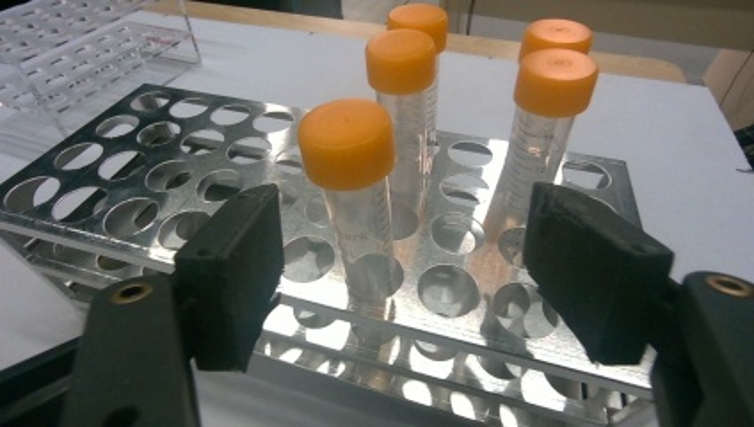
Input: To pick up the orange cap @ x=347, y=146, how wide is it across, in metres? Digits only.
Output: 0.019
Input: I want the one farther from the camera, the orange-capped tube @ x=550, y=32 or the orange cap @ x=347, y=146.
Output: orange-capped tube
